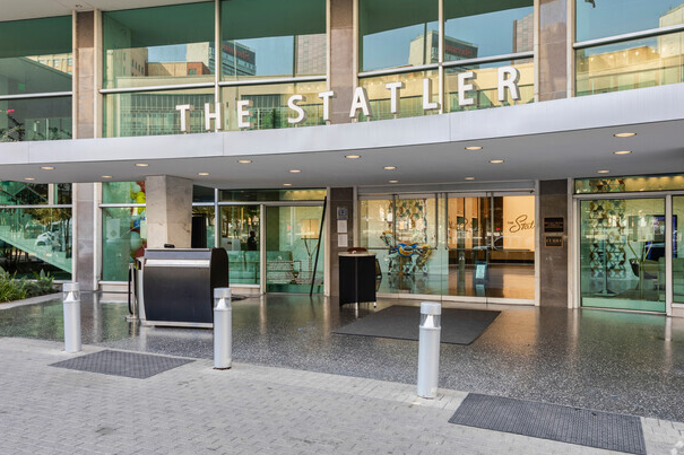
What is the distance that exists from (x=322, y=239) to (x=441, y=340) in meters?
5.69

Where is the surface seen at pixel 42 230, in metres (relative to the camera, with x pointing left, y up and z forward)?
(8.45, -0.10, 14.46)

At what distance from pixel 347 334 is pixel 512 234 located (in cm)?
532

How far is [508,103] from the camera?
10534 millimetres

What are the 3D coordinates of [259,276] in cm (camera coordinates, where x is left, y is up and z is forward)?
(215, -127, 1343)

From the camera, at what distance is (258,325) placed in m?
9.00

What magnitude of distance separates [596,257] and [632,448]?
25.8ft

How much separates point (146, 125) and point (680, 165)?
1184cm

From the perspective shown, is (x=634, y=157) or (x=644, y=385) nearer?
(x=644, y=385)

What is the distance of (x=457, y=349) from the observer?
24.0 ft

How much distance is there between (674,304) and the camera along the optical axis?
10.2 metres

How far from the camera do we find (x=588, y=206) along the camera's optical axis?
11.2 meters

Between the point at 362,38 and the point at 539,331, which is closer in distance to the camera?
the point at 539,331

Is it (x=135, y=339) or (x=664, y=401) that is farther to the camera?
(x=135, y=339)

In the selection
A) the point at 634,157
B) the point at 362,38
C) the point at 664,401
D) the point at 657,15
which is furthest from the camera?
the point at 362,38

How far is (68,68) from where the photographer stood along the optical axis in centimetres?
1406

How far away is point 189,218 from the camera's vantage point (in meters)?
10.9

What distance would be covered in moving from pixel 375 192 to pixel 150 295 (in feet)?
19.2

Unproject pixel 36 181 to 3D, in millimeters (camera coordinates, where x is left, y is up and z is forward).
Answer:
(6886, 1045, 11567)

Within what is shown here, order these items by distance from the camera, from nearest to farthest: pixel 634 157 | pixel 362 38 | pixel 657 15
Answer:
pixel 634 157 < pixel 657 15 < pixel 362 38

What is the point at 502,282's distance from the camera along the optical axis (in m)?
11.7

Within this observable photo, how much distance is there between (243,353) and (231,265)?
6.73 m

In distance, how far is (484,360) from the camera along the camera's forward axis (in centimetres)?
672
